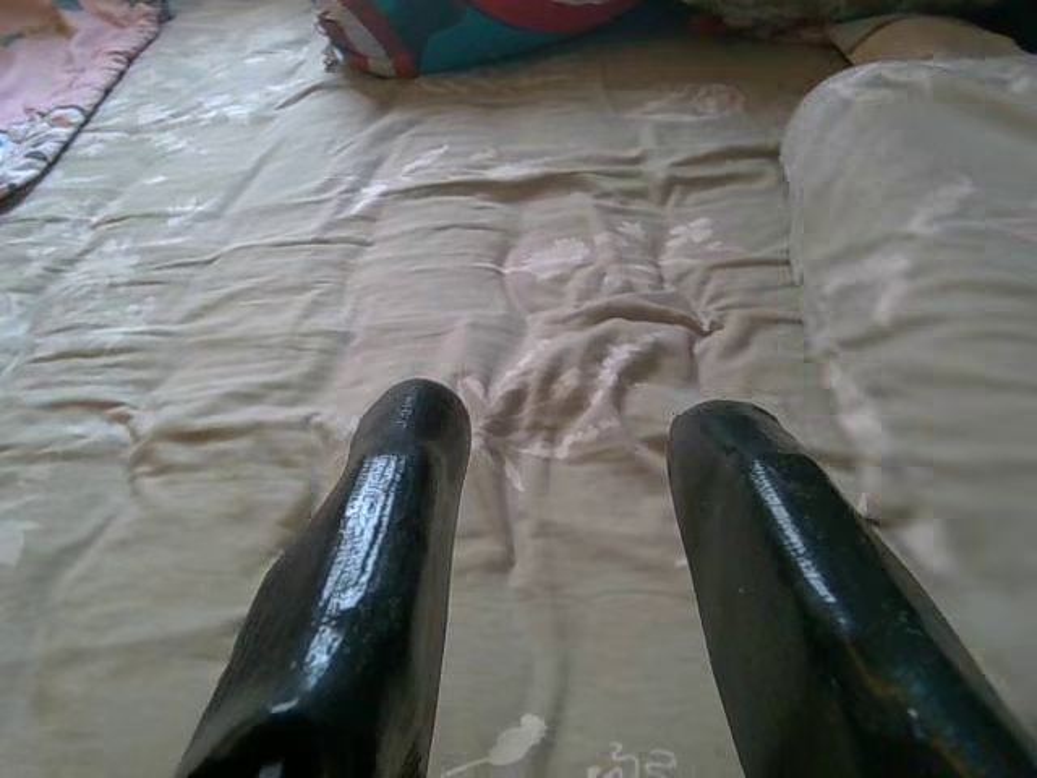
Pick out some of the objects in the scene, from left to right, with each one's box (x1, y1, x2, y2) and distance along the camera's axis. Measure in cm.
pink floral blanket: [0, 0, 165, 206], 87.5 cm
beige pillow: [783, 55, 1037, 733], 41.3 cm

